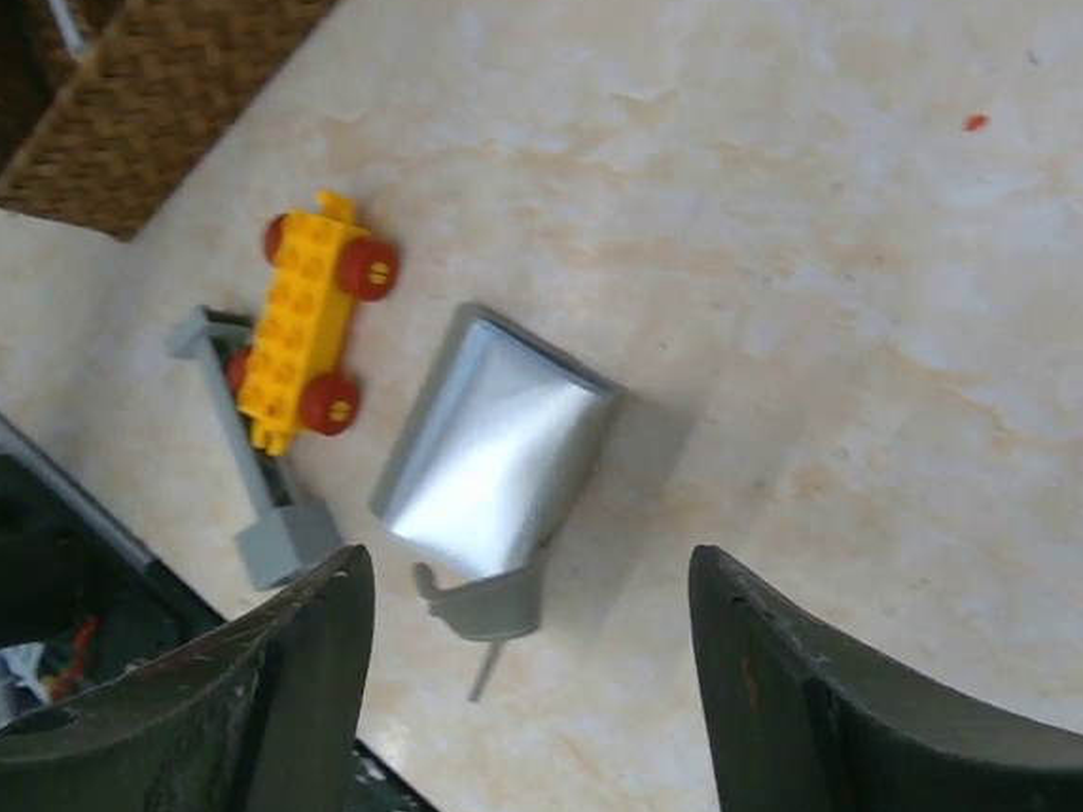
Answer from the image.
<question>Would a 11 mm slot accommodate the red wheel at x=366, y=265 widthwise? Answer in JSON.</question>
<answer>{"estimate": false}</answer>
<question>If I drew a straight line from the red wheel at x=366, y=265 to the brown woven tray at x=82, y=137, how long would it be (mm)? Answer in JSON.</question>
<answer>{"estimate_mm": 154}</answer>
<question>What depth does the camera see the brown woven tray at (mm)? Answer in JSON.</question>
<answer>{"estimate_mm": 376}</answer>
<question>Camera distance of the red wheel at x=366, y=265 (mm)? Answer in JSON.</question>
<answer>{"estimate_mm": 353}</answer>
